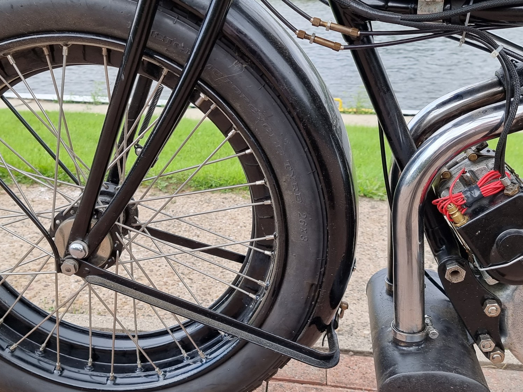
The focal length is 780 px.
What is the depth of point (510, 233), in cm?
93.9
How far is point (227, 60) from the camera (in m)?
0.915
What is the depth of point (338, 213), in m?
0.957
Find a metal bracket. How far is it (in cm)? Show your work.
Position in the image: (213, 318)
Opposite edges: (80, 271), (339, 360)
Span in the image = sqrt((339 - 80)^2 + (360 - 271)^2) = 274 px
Actual span: about 34.5 cm
Depth = focal length * actual span / span in the image = 780 * 34.5 / 274 = 98.2 cm
